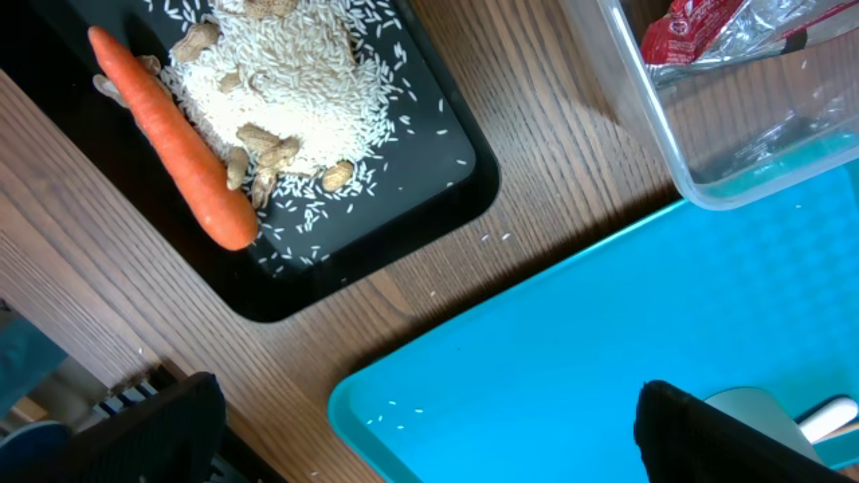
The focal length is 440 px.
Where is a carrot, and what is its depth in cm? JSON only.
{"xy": [222, 208], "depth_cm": 25.6}
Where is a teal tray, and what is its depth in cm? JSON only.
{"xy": [705, 302], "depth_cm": 31.1}
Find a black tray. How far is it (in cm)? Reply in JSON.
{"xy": [434, 192], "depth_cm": 27.8}
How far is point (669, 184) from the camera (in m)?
0.28
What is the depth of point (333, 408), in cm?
34.5
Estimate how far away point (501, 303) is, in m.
0.31
